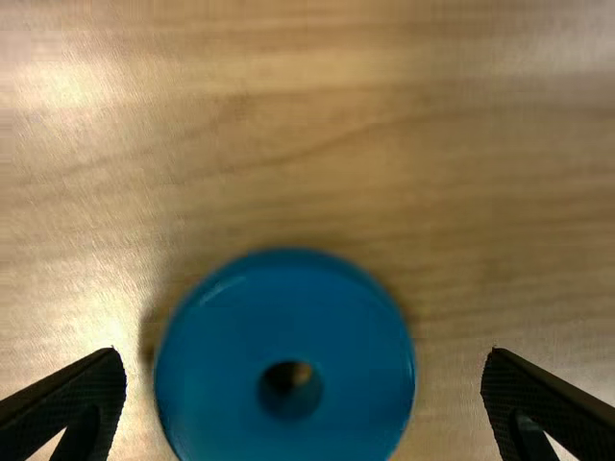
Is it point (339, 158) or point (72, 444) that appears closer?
point (72, 444)

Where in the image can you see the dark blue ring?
(226, 351)

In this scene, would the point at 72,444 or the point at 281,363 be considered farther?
the point at 281,363

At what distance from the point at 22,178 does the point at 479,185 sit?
128 millimetres

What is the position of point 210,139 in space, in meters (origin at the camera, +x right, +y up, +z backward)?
(-0.025, 0.025, -0.102)

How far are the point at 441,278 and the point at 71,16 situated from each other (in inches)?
4.91

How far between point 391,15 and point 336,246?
6.6 cm

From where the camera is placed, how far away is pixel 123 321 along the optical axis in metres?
0.105

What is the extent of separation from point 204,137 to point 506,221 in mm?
91

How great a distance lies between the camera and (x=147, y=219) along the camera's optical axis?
10.3 cm

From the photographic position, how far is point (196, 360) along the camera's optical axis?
88 millimetres

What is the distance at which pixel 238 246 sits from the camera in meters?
0.106

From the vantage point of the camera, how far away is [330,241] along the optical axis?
10.7cm

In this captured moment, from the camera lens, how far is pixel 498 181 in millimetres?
110

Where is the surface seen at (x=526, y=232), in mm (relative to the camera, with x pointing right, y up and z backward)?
(68, 0, -112)

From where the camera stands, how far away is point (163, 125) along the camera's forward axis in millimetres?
101

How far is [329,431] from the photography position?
0.092 m
